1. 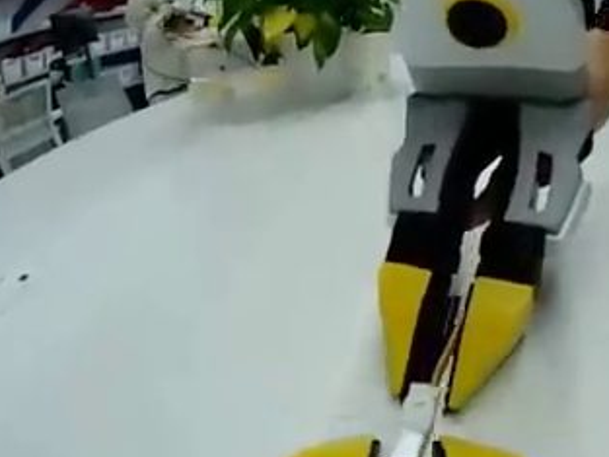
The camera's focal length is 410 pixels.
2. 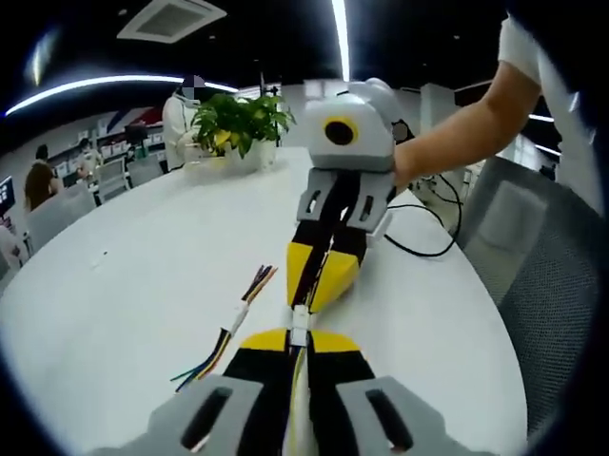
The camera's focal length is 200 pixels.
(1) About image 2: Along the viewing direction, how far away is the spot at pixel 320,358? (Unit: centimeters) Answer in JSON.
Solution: {"estimate_cm": 7}
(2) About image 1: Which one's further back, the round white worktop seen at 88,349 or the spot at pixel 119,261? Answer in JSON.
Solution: {"estimate": "spot at pixel 119,261"}
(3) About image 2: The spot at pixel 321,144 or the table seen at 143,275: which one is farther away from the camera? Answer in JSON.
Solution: {"estimate": "table seen at 143,275"}
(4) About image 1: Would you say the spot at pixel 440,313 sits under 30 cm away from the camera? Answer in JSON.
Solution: {"estimate": true}
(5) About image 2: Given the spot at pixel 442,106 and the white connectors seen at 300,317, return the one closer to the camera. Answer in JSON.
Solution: {"estimate": "white connectors seen at 300,317"}
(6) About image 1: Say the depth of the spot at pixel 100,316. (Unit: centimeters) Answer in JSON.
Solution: {"estimate_cm": 22}
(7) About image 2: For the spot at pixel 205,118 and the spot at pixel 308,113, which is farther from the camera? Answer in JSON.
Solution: {"estimate": "spot at pixel 205,118"}
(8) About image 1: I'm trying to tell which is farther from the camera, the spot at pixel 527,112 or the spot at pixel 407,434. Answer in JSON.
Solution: {"estimate": "spot at pixel 527,112"}
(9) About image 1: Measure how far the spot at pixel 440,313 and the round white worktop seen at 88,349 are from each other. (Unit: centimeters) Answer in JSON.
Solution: {"estimate_cm": 18}
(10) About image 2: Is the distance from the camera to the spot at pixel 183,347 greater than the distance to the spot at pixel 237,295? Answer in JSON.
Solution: {"estimate": false}
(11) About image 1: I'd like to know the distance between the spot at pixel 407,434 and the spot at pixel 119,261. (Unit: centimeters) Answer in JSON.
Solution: {"estimate_cm": 24}
